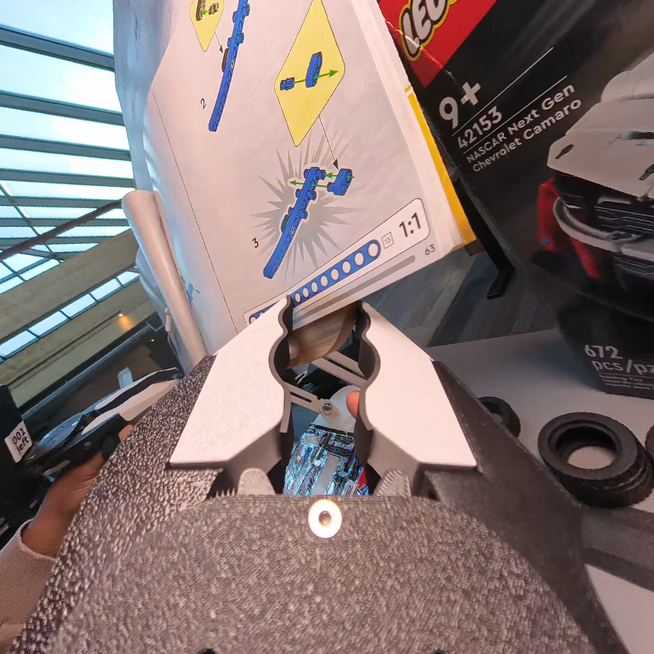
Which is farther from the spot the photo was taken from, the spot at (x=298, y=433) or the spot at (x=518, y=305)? Farther: the spot at (x=518, y=305)
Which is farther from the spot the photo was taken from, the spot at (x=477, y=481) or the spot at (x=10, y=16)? Farther: the spot at (x=10, y=16)
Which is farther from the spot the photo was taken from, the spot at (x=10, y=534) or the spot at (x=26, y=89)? Farther: the spot at (x=26, y=89)
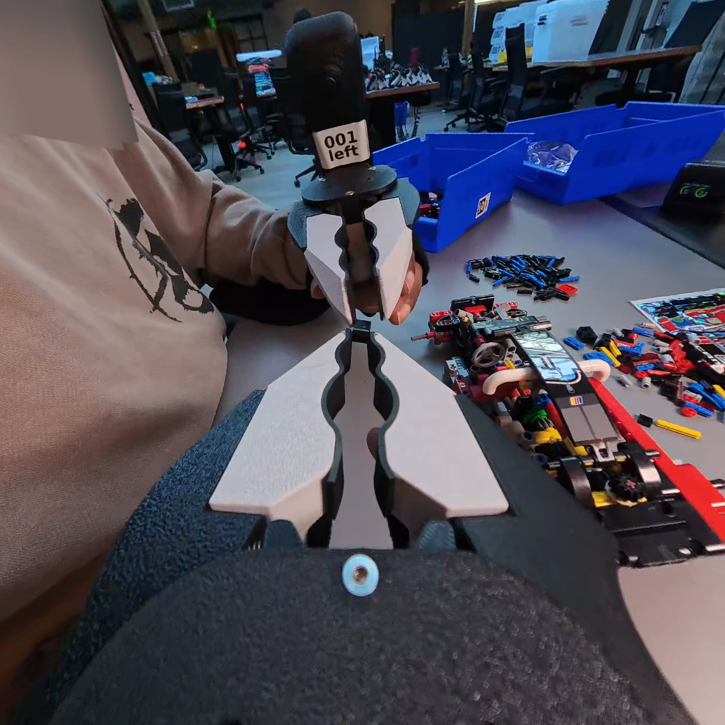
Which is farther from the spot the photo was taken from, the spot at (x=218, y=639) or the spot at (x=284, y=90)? Farther: the spot at (x=284, y=90)
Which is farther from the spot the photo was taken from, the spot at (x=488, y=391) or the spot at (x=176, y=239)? Farther: the spot at (x=176, y=239)
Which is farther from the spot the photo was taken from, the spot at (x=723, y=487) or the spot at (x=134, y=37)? Farther: the spot at (x=134, y=37)
